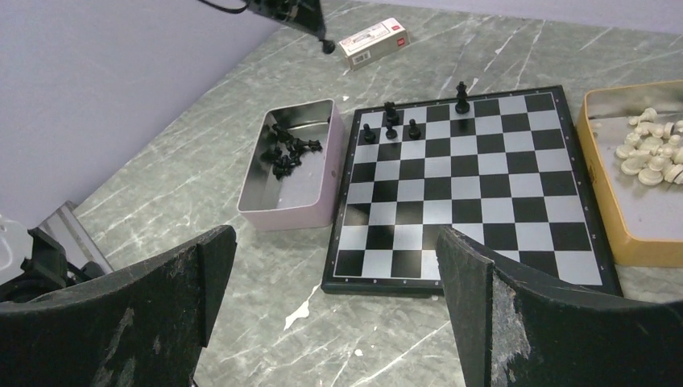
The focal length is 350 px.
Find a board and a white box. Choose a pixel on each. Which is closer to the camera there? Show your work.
Board: pixel (487, 177), depth ≈ 40.2 cm
White box: pixel (382, 38), depth ≈ 59.9 cm
Depths: 40.2 < 59.9
Answer: board
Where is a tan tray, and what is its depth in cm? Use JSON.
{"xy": [641, 209], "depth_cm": 34.8}
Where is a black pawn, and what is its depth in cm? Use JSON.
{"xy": [368, 135], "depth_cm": 49.0}
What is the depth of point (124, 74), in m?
0.634
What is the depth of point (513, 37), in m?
0.555
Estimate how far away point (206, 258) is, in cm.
12.1
